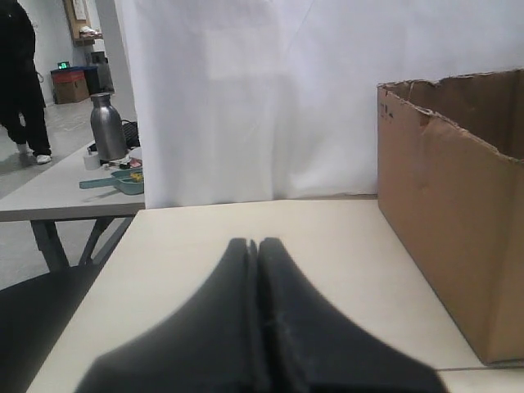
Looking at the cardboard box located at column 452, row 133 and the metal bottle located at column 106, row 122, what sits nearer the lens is the cardboard box.
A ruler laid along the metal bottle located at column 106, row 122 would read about 17.8 cm.
